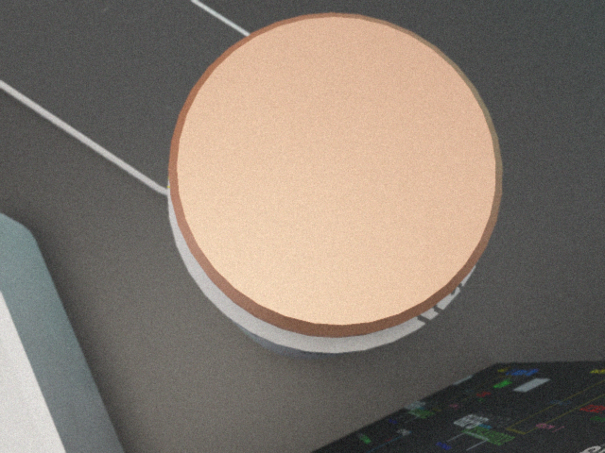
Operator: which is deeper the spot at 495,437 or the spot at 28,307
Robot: the spot at 28,307
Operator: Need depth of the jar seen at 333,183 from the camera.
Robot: 14.4 cm
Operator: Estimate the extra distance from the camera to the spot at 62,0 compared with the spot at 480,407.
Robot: 9.7 cm
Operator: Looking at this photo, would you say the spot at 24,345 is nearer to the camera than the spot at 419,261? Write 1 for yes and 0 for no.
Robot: 0
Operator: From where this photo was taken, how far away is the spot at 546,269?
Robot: 29.8 cm
